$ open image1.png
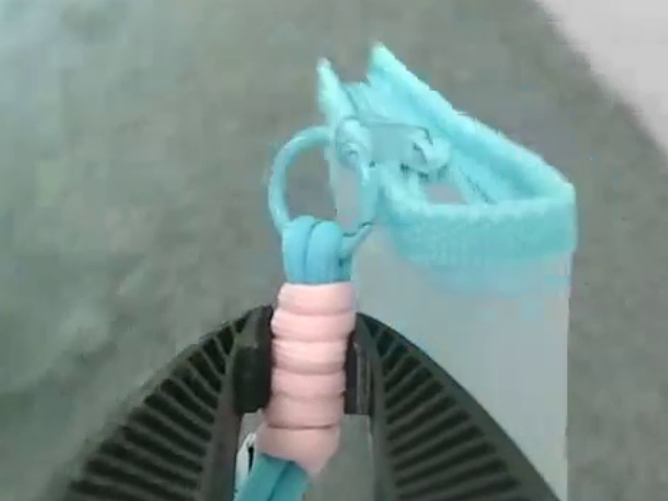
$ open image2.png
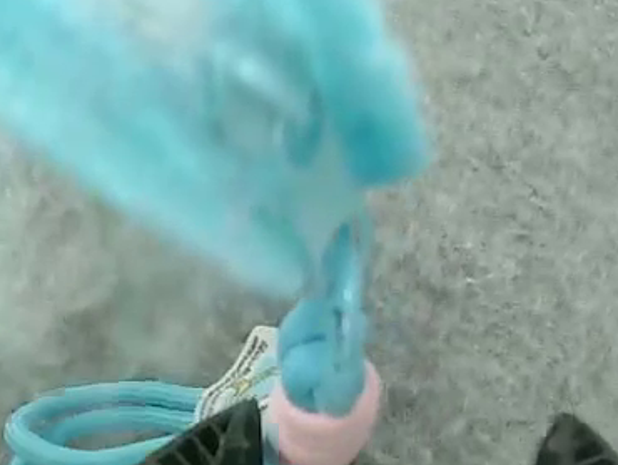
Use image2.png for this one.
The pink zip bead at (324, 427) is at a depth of 4.9 in.
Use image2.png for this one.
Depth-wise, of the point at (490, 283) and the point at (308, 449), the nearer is the point at (308, 449).
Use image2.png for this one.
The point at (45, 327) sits 8.7 in from the camera.
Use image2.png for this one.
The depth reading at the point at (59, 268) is 9.1 in.
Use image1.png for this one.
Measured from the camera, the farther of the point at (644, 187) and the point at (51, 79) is the point at (644, 187).
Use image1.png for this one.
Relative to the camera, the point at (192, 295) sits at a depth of 11.3 in.
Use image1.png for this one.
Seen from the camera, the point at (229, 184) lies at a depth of 12.0 in.
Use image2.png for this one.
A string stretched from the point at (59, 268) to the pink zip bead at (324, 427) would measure 5.3 in.
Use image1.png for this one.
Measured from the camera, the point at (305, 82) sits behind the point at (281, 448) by 8.3 in.
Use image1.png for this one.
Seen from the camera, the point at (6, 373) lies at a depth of 10.3 in.
